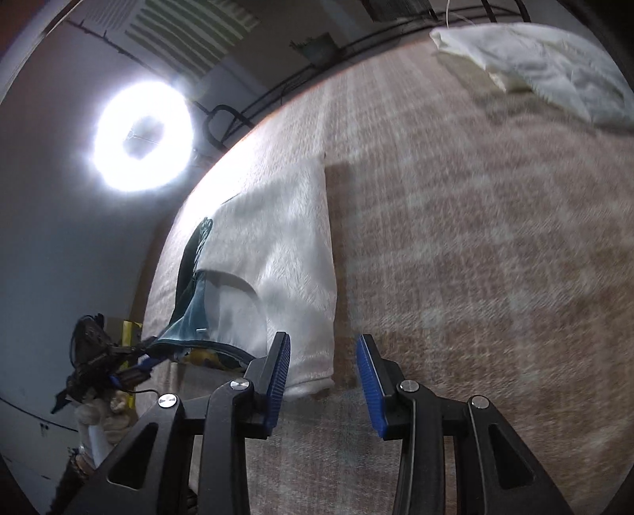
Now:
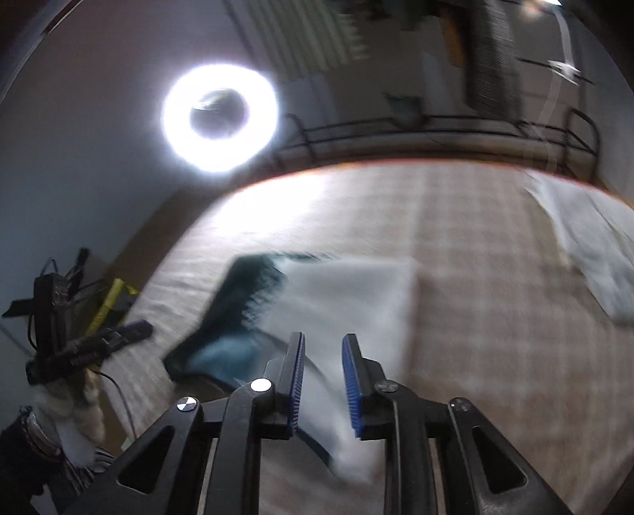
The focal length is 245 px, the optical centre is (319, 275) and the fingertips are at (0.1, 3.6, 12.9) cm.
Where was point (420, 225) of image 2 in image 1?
[328, 126]
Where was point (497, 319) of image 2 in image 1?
[431, 167]
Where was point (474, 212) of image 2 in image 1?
[381, 89]
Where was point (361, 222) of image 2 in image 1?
[279, 153]
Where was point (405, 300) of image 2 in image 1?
[311, 185]
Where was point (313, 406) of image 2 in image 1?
[249, 329]
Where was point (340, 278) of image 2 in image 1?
[256, 197]
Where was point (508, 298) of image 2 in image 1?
[440, 141]
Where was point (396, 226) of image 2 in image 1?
[307, 140]
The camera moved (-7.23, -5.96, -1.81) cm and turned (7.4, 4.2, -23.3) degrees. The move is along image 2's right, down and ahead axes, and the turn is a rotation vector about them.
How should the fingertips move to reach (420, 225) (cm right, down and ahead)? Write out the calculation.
Same point in image 1: (328, 126)
Lens distortion: noticeable, but triangulation still works here
Without the rotation = (328, 126) rotated by (-7.4, -4.2, 23.3) degrees = (359, 177)
Shift in x = 359 - 420 = -61 px
Pixels from centre = 359 - 319 = 40 px
Depth = (focal length × move right - pixels from centre × move ahead) / shift = (245 × (-7.23) - 40 × (-1.81)) / (-61) = (-1771.35 - (-72.4)) / (-61) = -1698.95 / (-61) = 27.9 cm
Right of the camera ≈ 12.4 cm
Down from the camera ≈ -6.2 cm
From the fingertips = (right, down, depth) - fingertips = (12.4, -6.2, 27.9) - (0.1, 3.6, 12.9) = (12.3, -9.8, 15.0) cm
Between the fingers? no
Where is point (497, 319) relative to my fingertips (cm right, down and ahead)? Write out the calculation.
Same point in image 1: (431, 167)
Lens distortion: too large to triangulate
Estimated depth ≈ 17.0 cm
Right of the camera ≈ 15.6 cm
Down from the camera ≈ 3.9 cm
From the fingertips = (right, down, depth) - fingertips = (15.6, 3.9, 17.0) - (0.1, 3.6, 12.9) = (15.5, 0.3, 4.1) cm
Between the fingers? no
